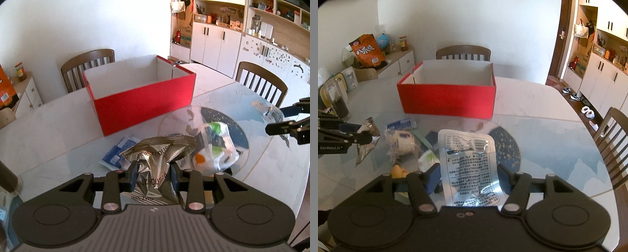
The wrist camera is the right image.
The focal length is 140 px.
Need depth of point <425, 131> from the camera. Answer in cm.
38.1 cm.
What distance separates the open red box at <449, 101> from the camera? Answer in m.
0.386 m.
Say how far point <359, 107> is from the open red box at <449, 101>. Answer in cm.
41.6 cm.
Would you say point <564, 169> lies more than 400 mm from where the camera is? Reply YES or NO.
NO.
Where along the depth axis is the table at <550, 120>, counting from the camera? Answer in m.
0.433 m.
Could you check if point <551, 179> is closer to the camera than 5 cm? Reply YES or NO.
NO.
